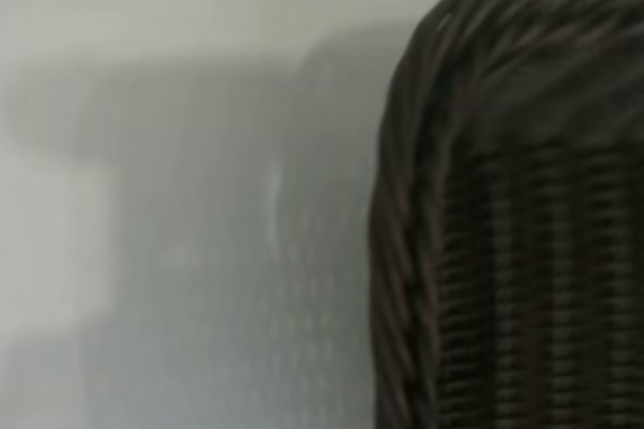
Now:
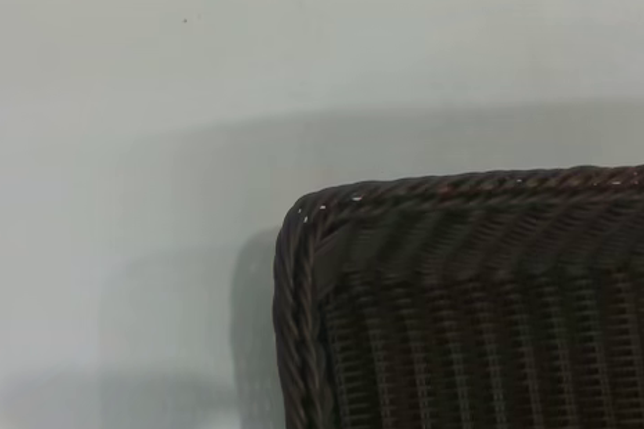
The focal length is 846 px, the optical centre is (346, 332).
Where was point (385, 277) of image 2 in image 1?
[528, 133]
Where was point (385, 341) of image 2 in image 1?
[515, 236]
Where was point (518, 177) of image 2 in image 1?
out of view
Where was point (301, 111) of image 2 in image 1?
out of view
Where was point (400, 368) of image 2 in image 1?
[533, 281]
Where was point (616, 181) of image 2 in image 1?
out of view
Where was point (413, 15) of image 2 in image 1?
out of view
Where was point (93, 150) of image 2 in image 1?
out of view
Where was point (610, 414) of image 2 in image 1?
out of view
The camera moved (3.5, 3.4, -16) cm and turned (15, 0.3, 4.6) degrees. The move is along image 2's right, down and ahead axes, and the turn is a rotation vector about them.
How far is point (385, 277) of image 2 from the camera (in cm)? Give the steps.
In image 1: (528, 133)
Lens distortion: small
Without the rotation = (528, 133) rotated by (-15, -0.3, -4.6) degrees = (511, 345)
Disparity in x = 511 − 385 = 126 px
Pixels from centre = 511 − 346 = 165 px
Depth = (focal length × move right − pixels from centre × move ahead) / disparity = (846 × 3.5 − 165 × (-16)) / 126 = (2961 − (-2640)) / 126 = 5601 / 126 = 44.5 cm
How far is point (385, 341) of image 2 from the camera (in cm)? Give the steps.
In image 1: (515, 236)
Lens distortion: small
Without the rotation = (515, 236) rotated by (-15, -0.3, -4.6) degrees = (512, 445)
Disparity in x = 512 − 385 = 127 px
Pixels from centre = 512 − 346 = 166 px
Depth = (focal length × move right − pixels from centre × move ahead) / disparity = (846 × 3.5 − 166 × (-16)) / 127 = (2961 − (-2656)) / 127 = 5617 / 127 = 44.2 cm
